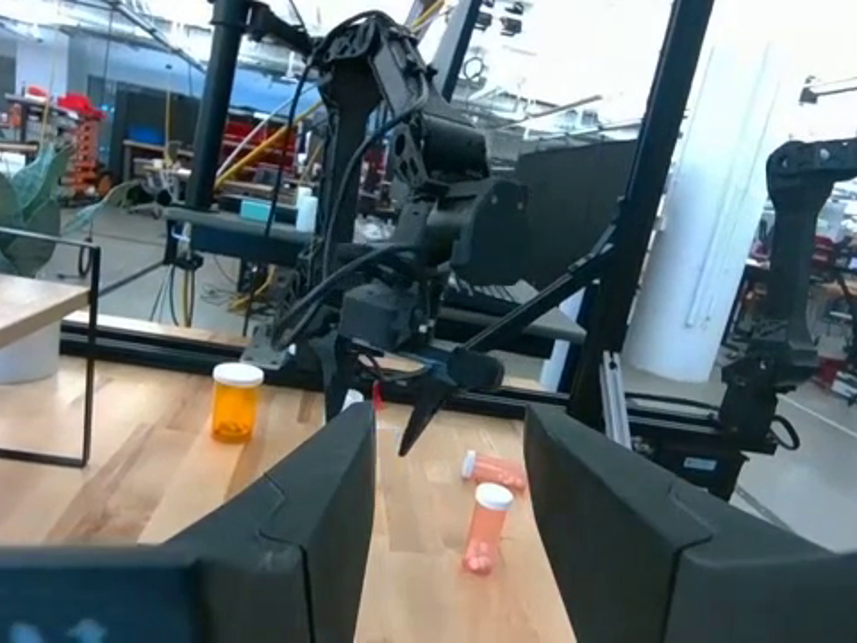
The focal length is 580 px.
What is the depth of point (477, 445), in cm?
63.1
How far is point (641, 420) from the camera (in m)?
0.741
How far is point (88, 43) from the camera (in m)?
3.659
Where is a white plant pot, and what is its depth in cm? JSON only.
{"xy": [24, 363], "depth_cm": 56.7}
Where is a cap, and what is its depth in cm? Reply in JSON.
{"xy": [234, 374], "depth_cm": 53.8}
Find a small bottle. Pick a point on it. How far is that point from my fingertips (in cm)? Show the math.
Where the fingertips would meet: at (453, 427), depth ≈ 11.0 cm
Small bottle: at (491, 493), depth ≈ 41.5 cm
Ahead = object depth - fingertip depth = 41.5 - 11.0 = 30.5 cm
Right of the fingertips ≈ 5.6 cm
Down from the fingertips ≈ 10.1 cm
Distance = √(ahead² + right² + down²) = √(30.5² + 5.6² + 10.1²) = 32.6 cm
